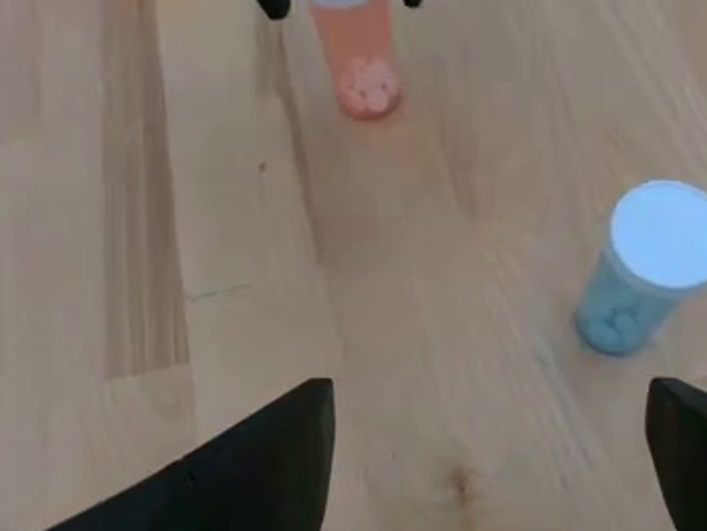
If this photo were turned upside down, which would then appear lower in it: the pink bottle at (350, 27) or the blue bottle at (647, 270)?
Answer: The pink bottle
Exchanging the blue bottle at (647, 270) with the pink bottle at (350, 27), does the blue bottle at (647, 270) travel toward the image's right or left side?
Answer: Left
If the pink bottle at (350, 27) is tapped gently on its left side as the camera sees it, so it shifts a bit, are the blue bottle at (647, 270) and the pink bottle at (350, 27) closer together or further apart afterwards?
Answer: Closer together
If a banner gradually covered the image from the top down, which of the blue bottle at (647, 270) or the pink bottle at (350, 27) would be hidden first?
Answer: The pink bottle
